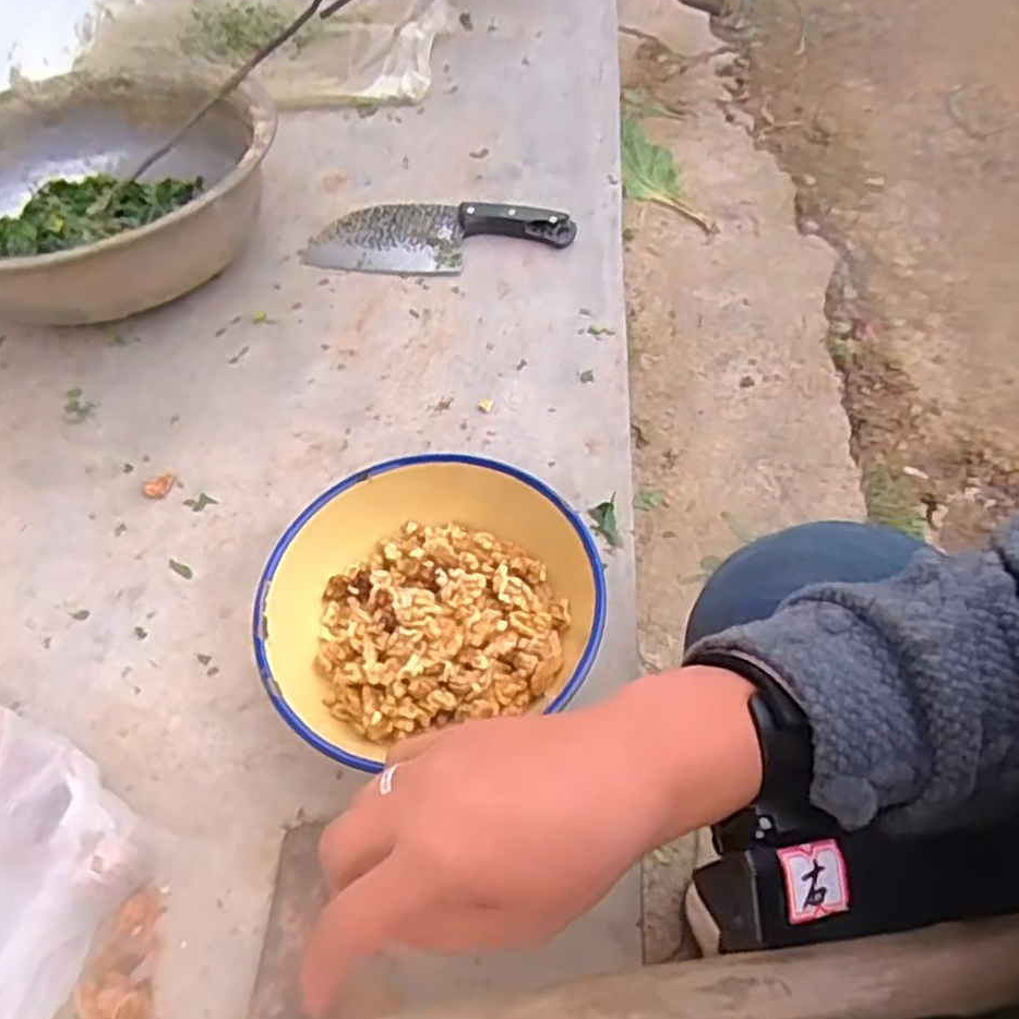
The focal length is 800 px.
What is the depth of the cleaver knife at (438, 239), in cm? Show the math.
Edges: (307, 243), (575, 236)
Real size parallel to the image plane ≈ 25.0 cm
Size in the image = √((575 − 307)² + (243 − 236)²) = 268 px
Depth = focal length × real size ÷ size in the image = 800 × 25.0 ÷ 268 = 74.6 cm
